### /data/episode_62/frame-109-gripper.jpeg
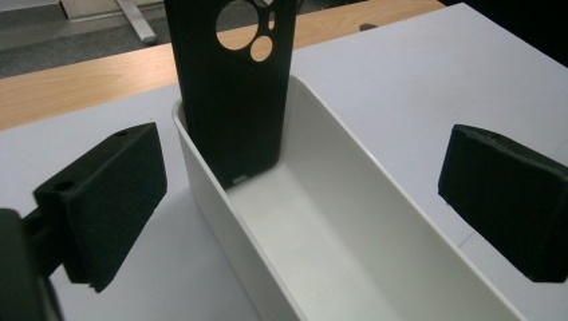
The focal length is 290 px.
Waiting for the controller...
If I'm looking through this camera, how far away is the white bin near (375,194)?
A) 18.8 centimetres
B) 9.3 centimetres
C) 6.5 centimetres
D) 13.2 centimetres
A) 18.8 centimetres
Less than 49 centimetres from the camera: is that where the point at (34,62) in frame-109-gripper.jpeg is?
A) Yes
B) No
B) No
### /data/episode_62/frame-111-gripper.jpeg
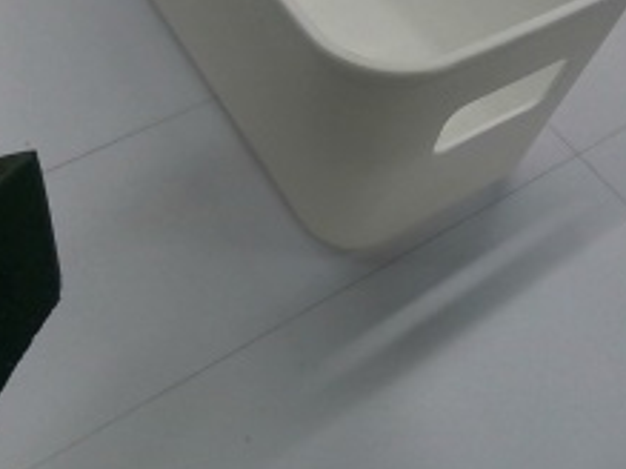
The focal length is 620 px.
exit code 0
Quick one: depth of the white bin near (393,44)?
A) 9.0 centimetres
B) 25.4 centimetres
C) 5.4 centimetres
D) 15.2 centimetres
B) 25.4 centimetres
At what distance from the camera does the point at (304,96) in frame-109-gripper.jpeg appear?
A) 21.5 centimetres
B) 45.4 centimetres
A) 21.5 centimetres
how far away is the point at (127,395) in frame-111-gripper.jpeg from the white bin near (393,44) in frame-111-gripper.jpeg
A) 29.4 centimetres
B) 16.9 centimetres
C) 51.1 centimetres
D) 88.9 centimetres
B) 16.9 centimetres
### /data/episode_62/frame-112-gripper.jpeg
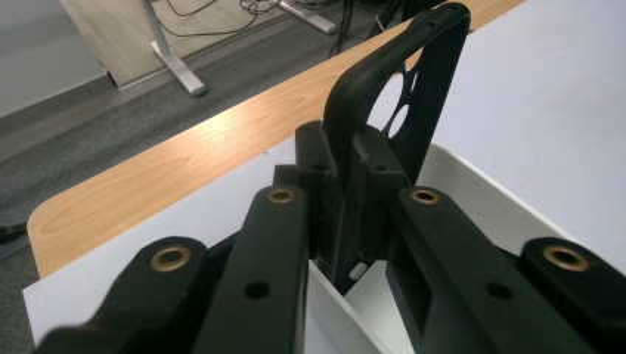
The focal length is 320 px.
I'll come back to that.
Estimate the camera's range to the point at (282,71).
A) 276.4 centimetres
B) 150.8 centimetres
B) 150.8 centimetres
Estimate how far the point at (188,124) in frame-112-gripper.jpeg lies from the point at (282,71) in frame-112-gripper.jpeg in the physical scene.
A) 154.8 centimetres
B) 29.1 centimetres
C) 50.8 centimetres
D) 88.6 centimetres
C) 50.8 centimetres
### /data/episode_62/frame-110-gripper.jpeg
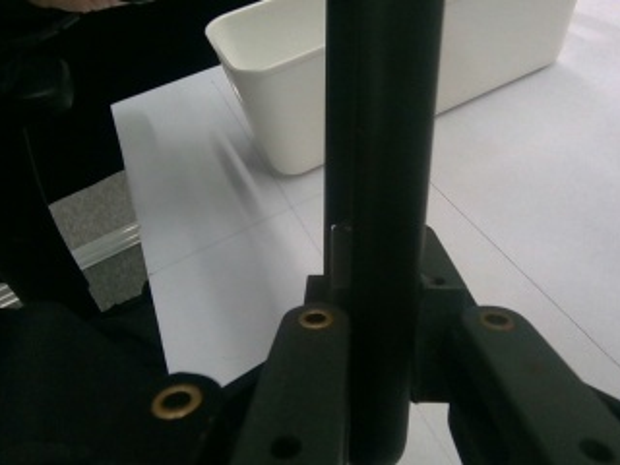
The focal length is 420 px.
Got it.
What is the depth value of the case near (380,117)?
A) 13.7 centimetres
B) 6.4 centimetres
B) 6.4 centimetres
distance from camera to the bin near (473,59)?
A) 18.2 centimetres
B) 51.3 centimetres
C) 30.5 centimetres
C) 30.5 centimetres
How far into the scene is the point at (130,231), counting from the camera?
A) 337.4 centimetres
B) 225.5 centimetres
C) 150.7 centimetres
C) 150.7 centimetres
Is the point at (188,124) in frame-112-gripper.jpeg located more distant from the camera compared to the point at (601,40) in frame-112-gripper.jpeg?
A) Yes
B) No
A) Yes
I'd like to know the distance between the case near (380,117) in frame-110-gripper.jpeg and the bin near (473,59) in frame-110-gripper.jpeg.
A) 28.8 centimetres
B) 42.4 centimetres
A) 28.8 centimetres
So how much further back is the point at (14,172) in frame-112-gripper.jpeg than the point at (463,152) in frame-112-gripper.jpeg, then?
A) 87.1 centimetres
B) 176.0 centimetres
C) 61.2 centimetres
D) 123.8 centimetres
A) 87.1 centimetres
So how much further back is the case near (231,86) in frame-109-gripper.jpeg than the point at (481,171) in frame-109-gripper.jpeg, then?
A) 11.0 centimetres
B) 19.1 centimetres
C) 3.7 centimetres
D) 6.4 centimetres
A) 11.0 centimetres
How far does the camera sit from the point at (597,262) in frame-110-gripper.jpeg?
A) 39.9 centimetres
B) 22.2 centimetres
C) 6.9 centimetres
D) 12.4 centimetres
B) 22.2 centimetres
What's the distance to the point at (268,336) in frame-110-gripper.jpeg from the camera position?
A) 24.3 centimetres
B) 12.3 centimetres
A) 24.3 centimetres
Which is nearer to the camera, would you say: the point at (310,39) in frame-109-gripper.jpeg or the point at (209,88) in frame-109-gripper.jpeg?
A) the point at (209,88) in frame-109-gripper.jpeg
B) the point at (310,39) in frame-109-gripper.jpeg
A) the point at (209,88) in frame-109-gripper.jpeg
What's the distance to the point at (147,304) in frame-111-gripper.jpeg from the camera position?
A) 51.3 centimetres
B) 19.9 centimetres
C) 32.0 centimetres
B) 19.9 centimetres
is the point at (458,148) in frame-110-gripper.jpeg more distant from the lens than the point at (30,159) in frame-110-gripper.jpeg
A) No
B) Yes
A) No
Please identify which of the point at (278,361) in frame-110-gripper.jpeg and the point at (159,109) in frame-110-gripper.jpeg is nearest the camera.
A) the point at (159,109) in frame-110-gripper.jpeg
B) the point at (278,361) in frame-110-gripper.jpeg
B) the point at (278,361) in frame-110-gripper.jpeg
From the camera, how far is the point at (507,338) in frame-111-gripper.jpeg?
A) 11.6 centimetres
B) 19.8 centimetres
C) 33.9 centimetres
B) 19.8 centimetres
